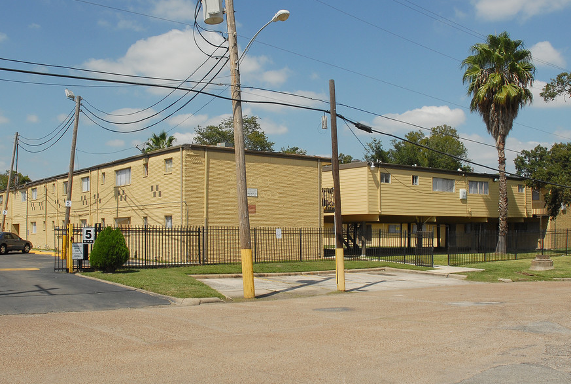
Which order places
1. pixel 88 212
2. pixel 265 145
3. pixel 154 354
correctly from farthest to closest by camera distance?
1. pixel 265 145
2. pixel 88 212
3. pixel 154 354

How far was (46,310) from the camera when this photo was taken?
12.6 meters

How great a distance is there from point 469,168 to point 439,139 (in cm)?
640

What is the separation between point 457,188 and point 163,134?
24598 millimetres

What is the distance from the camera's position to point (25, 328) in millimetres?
10050

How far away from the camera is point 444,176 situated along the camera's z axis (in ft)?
127

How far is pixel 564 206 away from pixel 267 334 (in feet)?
150

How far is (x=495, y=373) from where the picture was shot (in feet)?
22.7

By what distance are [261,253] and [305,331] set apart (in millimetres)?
18638

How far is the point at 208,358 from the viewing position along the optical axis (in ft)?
25.5

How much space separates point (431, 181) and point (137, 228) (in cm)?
2119

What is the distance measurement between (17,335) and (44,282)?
9278mm

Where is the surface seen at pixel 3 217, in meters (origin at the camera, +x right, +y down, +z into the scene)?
(-22.93, 2.05, 45.01)

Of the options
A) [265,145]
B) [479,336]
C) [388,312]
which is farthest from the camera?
[265,145]

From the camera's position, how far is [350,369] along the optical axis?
23.4 feet

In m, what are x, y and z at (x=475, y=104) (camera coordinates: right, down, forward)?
(12.46, -5.73, 36.22)

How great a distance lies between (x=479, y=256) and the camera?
35359 mm

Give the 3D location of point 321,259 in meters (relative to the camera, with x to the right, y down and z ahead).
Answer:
(1.99, 3.71, 30.50)

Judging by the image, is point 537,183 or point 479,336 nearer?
point 479,336

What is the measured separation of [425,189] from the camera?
37.2 m

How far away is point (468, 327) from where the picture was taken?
33.9ft

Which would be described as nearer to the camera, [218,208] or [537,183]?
[218,208]

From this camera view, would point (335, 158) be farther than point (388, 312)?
Yes
